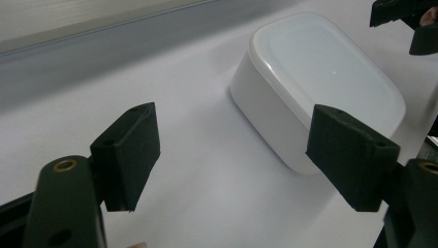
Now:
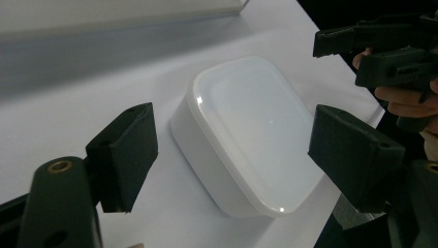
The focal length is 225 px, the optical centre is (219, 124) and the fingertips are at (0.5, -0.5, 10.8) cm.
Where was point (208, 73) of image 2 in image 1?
[265, 30]
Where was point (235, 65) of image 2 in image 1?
[289, 22]
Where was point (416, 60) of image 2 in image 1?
out of view
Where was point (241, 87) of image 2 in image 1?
[298, 41]
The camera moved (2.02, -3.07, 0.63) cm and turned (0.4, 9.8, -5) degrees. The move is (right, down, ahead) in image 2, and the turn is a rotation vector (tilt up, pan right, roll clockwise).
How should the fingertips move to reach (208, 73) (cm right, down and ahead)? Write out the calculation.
Match in image 1: (265, 30)
Lens distortion: small
With the camera's turn undone = (265, 30) rotated by (-0.4, -9.8, 5) degrees = (234, 37)
Parallax in y = 37 - 73 = -36 px
Pixels from centre = 37 - 124 = -87 px
Depth = (focal length * move down - pixels from centre * move ahead) / parallax = (225 * (-3.07) - (-87) * 0.63) / (-36) = (-690.75 - (-54.81)) / (-36) = -635.94 / (-36) = 17.7 cm
Right of the camera = (x - centre x) * depth / focal length = (208 - 219) * 17.7 / 225 = -0.9 cm
Down from the camera = (y - centre y) * depth / focal length = (73 - 124) * 17.7 / 225 = -4.0 cm
Offset = (right, down, depth) - fingertips = (-0.9, -4.0, 17.7) - (0.5, -0.5, 10.8) = (-1.4, -3.5, 6.9) cm
Is that point where the fingertips would close? no
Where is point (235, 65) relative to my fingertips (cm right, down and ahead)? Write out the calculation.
Match in image 1: (289, 22)
Lens distortion: small
With the camera's turn undone = (289, 22) rotated by (-0.4, -9.8, 5) degrees = (257, 32)
Parallax in y = 32 - 65 = -33 px
Pixels from centre = 32 - 124 = -92 px
Depth = (focal length * move down - pixels from centre * move ahead) / parallax = (225 * (-3.07) - (-92) * 0.63) / (-33) = (-690.75 - (-57.96)) / (-33) = -632.79 / (-33) = 19.2 cm
Right of the camera = (x - centre x) * depth / focal length = (235 - 219) * 19.2 / 225 = 1.4 cm
Down from the camera = (y - centre y) * depth / focal length = (65 - 124) * 19.2 / 225 = -5.0 cm
Offset = (right, down, depth) - fingertips = (1.4, -5.0, 19.2) - (0.5, -0.5, 10.8) = (0.9, -4.5, 8.4) cm
Is that point where the fingertips would close? no
